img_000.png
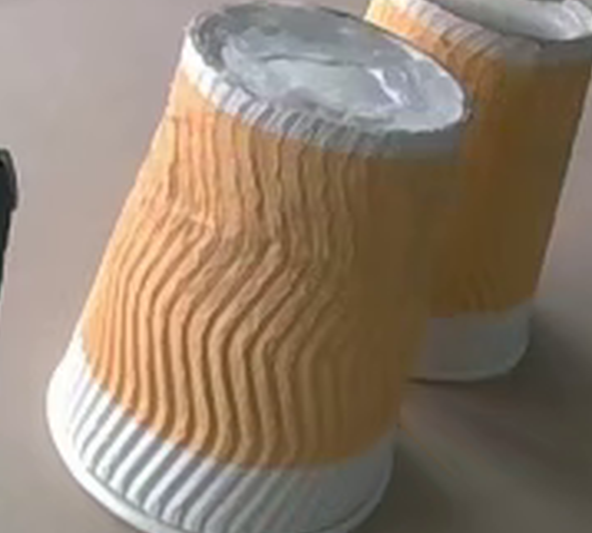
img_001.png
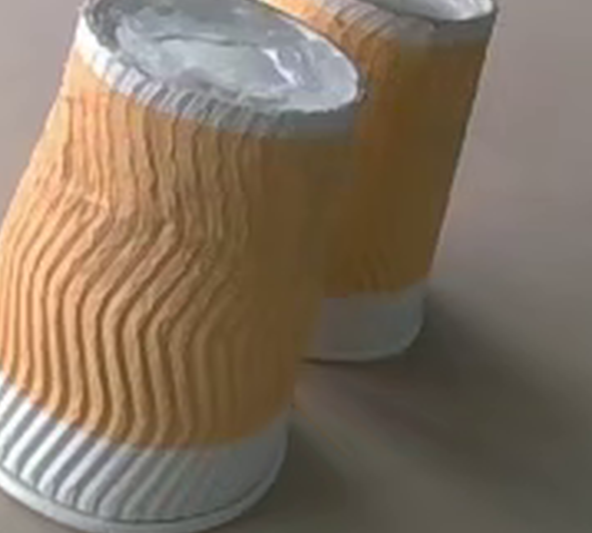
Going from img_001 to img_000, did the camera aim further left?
Yes
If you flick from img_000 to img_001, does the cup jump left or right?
Left
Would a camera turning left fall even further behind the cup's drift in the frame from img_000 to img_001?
No
